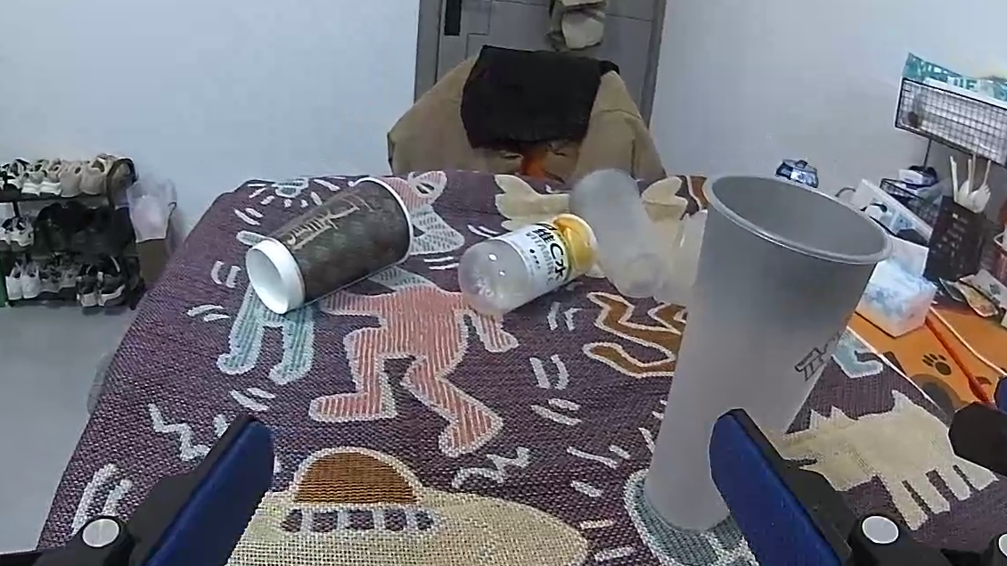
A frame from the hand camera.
If this camera image were flipped horizontally once, which side of the small bottle seen at [511, 269] would the frosted plastic cup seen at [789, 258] be on: right or left?
Answer: left
Which way, rightward or leftward in the camera's view, must the frosted plastic cup be slid to knock into the small bottle seen at [511, 269]?
Answer: leftward
Pulled directly away from the camera, would the frosted plastic cup lead the way ahead of the small bottle seen at [511, 269]?
Answer: no
If the frosted plastic cup were perfectly sharp in this shot, would any blur on the small bottle seen at [511, 269] come from it being in front of the focus or behind the focus?
Answer: behind the focus
